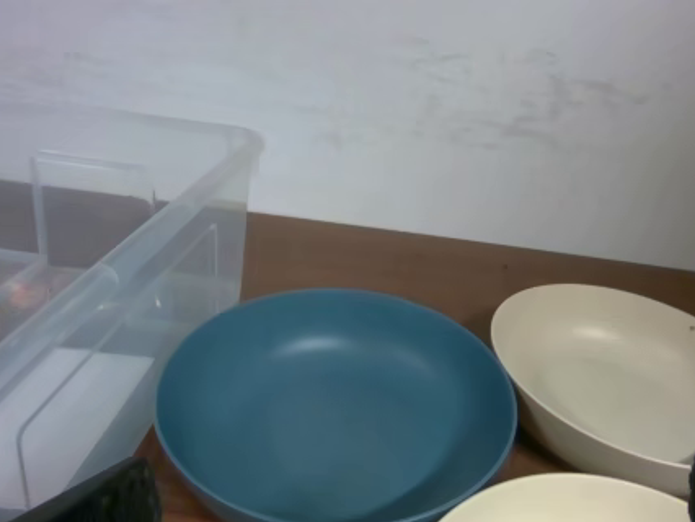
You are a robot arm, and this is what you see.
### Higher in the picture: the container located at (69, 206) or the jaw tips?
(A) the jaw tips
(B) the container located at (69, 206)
(B) the container located at (69, 206)

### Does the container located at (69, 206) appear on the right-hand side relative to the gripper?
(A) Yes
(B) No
(B) No

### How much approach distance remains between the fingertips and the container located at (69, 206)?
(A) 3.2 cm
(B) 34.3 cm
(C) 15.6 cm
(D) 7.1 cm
(B) 34.3 cm

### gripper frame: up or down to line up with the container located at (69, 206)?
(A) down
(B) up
(A) down

